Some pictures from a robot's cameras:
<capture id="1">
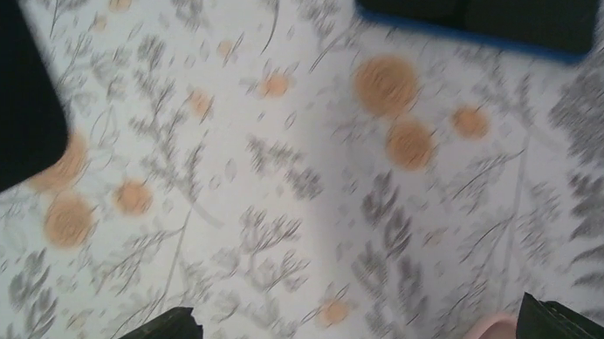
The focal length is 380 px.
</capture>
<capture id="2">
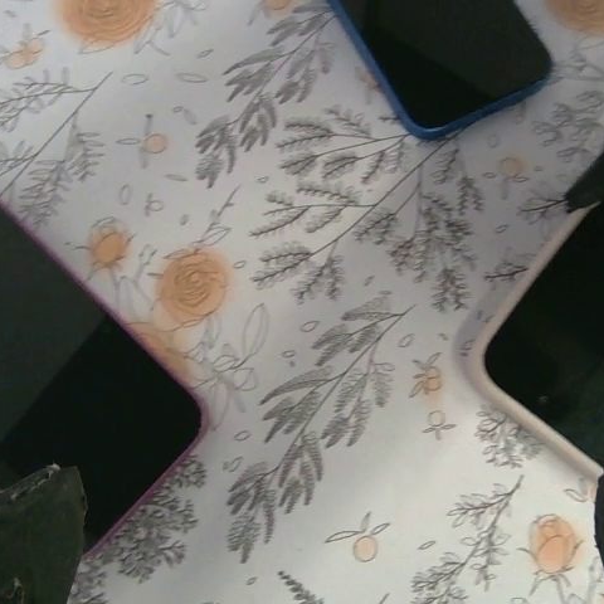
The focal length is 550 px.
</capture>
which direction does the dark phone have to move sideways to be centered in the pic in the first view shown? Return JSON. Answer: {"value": "left"}
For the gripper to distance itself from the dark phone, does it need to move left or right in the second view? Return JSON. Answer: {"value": "right"}
